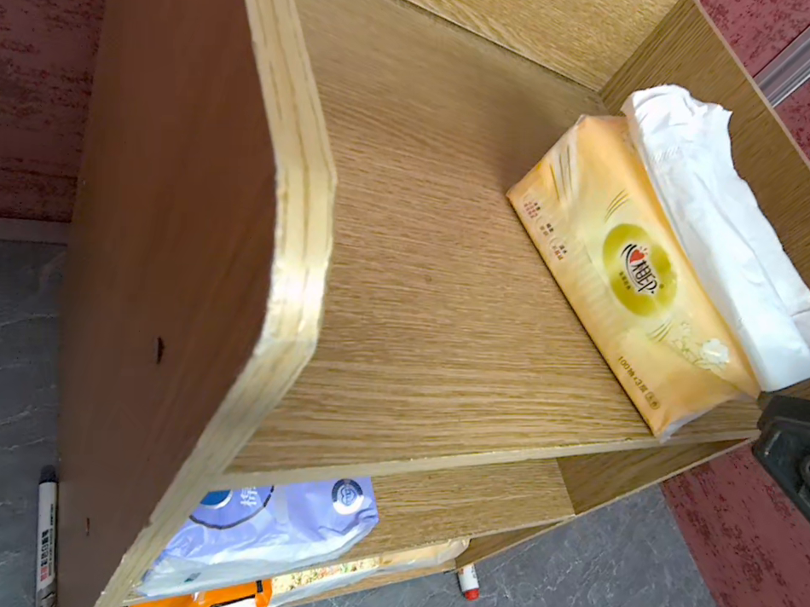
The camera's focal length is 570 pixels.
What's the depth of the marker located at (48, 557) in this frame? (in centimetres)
37.5 centimetres.
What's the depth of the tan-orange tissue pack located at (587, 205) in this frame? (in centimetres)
25.4 centimetres.
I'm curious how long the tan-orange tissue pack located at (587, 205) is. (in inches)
5.0 inches.
